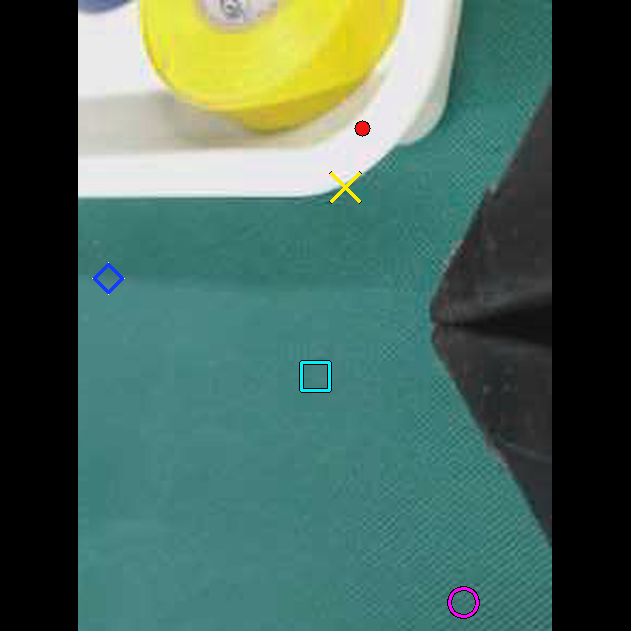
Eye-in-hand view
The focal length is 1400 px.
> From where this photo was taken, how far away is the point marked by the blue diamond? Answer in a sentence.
It's about 357 millimetres away.
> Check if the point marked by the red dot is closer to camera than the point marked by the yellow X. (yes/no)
yes
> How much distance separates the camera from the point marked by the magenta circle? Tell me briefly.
Maybe 275 millimetres.
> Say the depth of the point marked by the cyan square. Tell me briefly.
309 millimetres from the camera.
